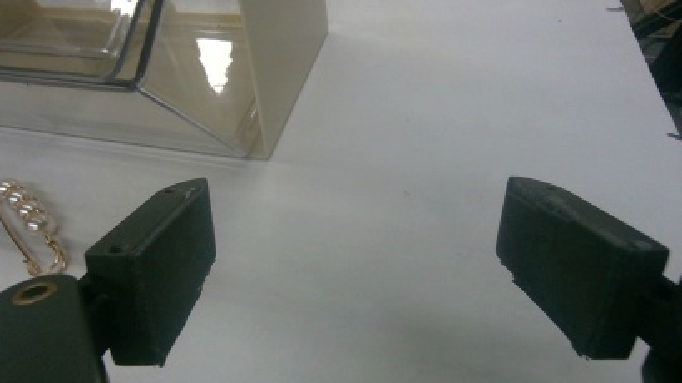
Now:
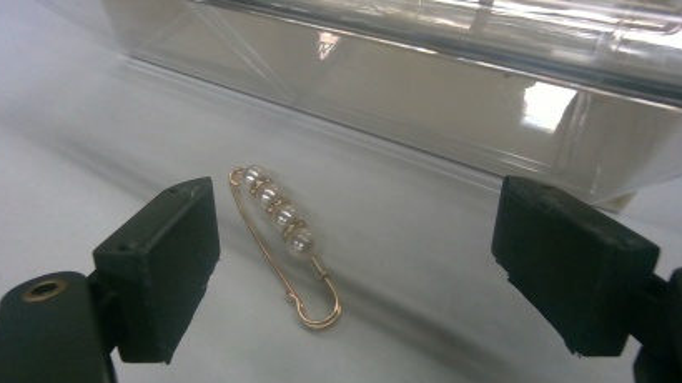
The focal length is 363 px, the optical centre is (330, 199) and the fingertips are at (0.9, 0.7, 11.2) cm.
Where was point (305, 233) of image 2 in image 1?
[40, 217]
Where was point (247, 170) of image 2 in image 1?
[0, 183]
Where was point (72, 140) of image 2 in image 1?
out of view
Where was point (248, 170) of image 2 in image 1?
[1, 183]
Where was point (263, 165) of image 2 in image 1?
[19, 178]
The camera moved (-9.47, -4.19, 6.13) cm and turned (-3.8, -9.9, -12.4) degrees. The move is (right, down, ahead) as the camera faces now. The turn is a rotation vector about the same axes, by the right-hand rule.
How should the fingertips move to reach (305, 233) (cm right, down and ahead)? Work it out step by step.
In image 1: (40, 217)
Lens distortion: small
With the camera's turn undone = (40, 217) rotated by (3.8, 9.9, 12.4) degrees = (135, 143)
Shift in x = 135 - 305 = -170 px
Pixels from centre = 135 - 330 = -195 px
Depth = (focal length × move right - pixels from centre × move ahead) / shift = (363 × (-9.47) - (-195) × 6.13) / (-170) = (-3437.61 - (-1195.35)) / (-170) = -2242.26 / (-170) = 13.2 cm
Right of the camera = (x - centre x) × depth / focal length = (305 - 330) × 13.2 / 363 = -0.9 cm
Down from the camera = (y - centre y) × depth / focal length = (233 - 199) × 13.2 / 363 = 1.2 cm
From the fingertips = (right, down, depth) - fingertips = (-0.9, 1.2, 13.2) - (0.9, 0.7, 11.2) = (-1.8, 0.5, 2.0) cm
Would closing now pinch that exact spot? no
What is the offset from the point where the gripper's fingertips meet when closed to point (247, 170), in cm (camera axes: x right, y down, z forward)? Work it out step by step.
In image 1: (0, 183)
Lens distortion: small
With the camera's turn undone = (0, 183) rotated by (3.8, 9.9, 12.4) degrees = (109, 106)
Shift in x = 109 - 247 = -138 px
Pixels from centre = 109 - 330 = -221 px
Depth = (focal length × move right - pixels from centre × move ahead) / shift = (363 × (-9.47) - (-221) × 6.13) / (-138) = (-3437.61 - (-1354.73)) / (-138) = -2082.88 / (-138) = 15.1 cm
Right of the camera = (x - centre x) × depth / focal length = (247 - 330) × 15.1 / 363 = -3.5 cm
Down from the camera = (y - centre y) × depth / focal length = (170 - 199) × 15.1 / 363 = -1.2 cm
From the fingertips = (right, down, depth) - fingertips = (-3.5, -1.2, 15.1) - (0.9, 0.7, 11.2) = (-4.4, -1.9, 3.9) cm
Would closing now pinch that exact spot? no
